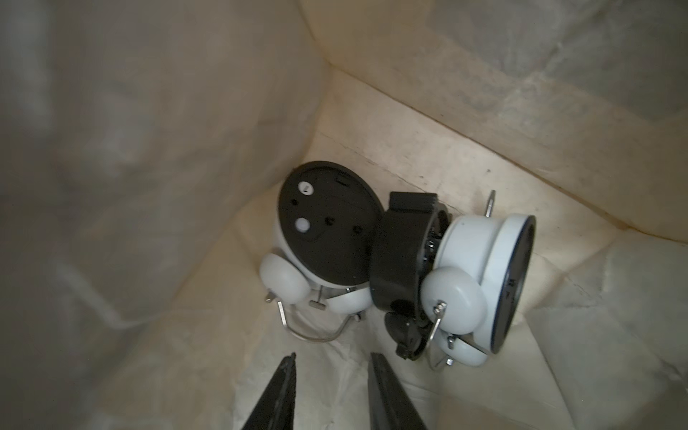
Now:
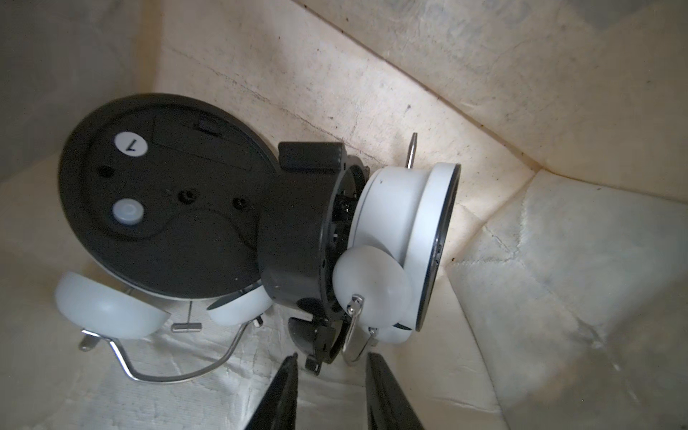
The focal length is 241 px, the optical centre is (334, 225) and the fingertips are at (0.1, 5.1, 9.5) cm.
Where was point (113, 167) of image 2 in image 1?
[297, 200]
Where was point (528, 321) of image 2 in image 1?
[610, 362]
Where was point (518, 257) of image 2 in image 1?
[601, 304]
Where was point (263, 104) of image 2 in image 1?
[372, 166]
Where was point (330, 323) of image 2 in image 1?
[416, 321]
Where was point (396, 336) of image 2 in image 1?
[472, 357]
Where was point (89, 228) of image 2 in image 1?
[287, 230]
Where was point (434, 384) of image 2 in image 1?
[509, 409]
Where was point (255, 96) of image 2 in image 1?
[367, 161]
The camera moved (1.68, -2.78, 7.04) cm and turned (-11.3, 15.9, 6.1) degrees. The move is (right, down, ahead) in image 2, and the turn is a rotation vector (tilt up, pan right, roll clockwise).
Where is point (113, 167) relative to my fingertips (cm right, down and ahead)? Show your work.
In image 1: (297, 200)
Lens distortion: small
Without the rotation = (297, 200) rotated by (11.3, -15.9, -6.1) degrees = (214, 154)
Shift in x = 214 - 113 = 101 px
Pixels from centre = 214 - 334 = -120 px
Depth = (focal length * move right - pixels from centre * move ahead) / shift = (241 * 1.68 - (-120) * 7.04) / 101 = (404.88 - (-844.8)) / 101 = 1249.68 / 101 = 12.4 cm
Right of the camera ≈ -11.4 cm
Down from the camera ≈ -2.8 cm
From the fingertips = (right, down, depth) - fingertips = (-11.4, -2.8, 12.4) - (0.1, 5.1, 9.5) = (-11.5, -7.9, 2.9) cm
Between the fingers? no
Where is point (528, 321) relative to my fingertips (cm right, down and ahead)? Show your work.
In image 1: (610, 362)
Lens distortion: small
Without the rotation = (610, 362) rotated by (11.3, -15.9, -6.1) degrees = (486, 265)
Shift in y = 265 - 321 = -56 px
Pixels from centre = 265 - 225 = 40 px
Depth = (focal length * move down - pixels from centre * move ahead) / shift = (241 * (-2.78) - 40 * 7.04) / (-56) = (-669.98 - 281.6) / (-56) = -951.58 / (-56) = 17.0 cm
Right of the camera ≈ 13.7 cm
Down from the camera ≈ 6.3 cm
From the fingertips = (right, down, depth) - fingertips = (13.7, 6.3, 17.0) - (0.1, 5.1, 9.5) = (13.6, 1.2, 7.5) cm
Between the fingers? no
